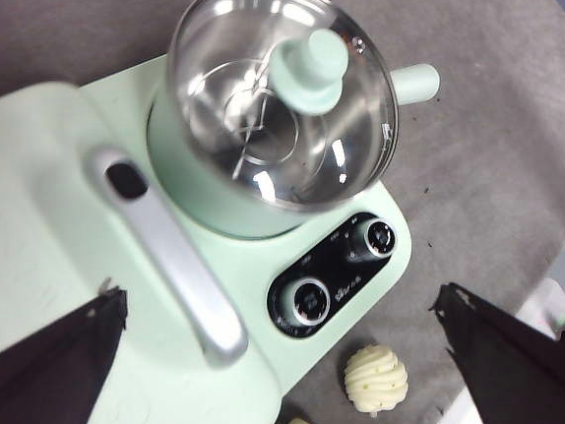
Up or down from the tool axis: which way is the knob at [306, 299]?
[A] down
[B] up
A
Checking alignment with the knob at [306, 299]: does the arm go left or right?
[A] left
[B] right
B
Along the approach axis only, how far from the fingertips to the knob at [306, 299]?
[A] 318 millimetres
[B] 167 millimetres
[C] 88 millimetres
B
